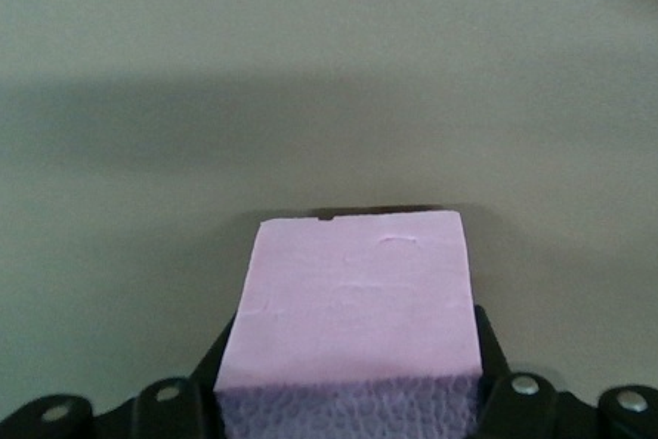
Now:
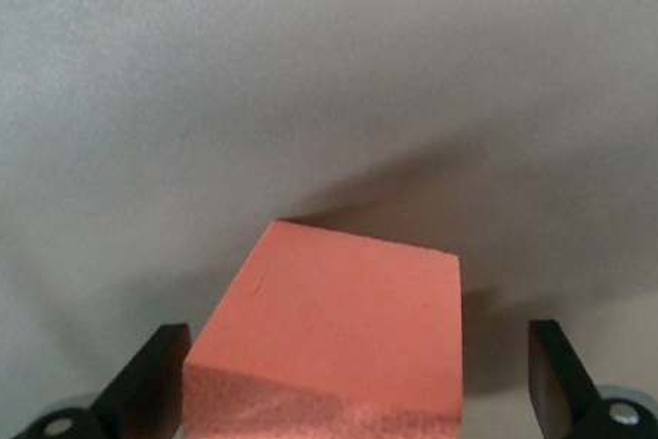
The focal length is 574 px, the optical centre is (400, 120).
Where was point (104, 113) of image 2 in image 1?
out of view
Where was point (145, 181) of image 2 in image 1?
out of view
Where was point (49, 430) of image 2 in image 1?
on the gripper
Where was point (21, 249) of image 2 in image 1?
out of view
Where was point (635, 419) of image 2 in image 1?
on the gripper
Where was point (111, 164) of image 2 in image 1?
out of view
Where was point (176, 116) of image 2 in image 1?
out of view
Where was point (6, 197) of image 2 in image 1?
out of view
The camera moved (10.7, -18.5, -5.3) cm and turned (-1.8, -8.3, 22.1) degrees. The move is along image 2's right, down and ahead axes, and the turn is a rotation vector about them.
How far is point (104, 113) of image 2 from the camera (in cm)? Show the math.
Match in image 1: out of view, so can't triangulate
Estimated depth: about 16.7 cm
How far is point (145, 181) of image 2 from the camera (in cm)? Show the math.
Match in image 1: out of view, so can't triangulate
Estimated depth: about 17.4 cm
